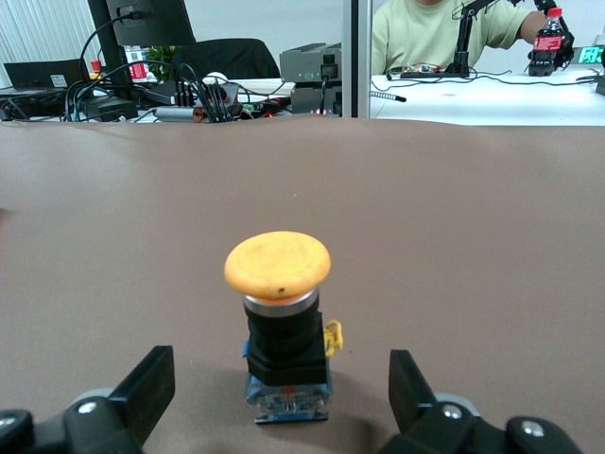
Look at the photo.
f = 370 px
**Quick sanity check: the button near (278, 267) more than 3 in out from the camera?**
Yes.

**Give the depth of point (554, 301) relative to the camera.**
8.4 in.

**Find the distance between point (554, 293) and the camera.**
8.6 in.

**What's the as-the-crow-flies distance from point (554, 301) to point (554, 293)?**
0.3 in.

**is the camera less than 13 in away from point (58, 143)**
No.

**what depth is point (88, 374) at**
7.3 in.

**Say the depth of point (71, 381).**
7.2 in.

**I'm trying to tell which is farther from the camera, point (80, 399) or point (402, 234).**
Point (402, 234).

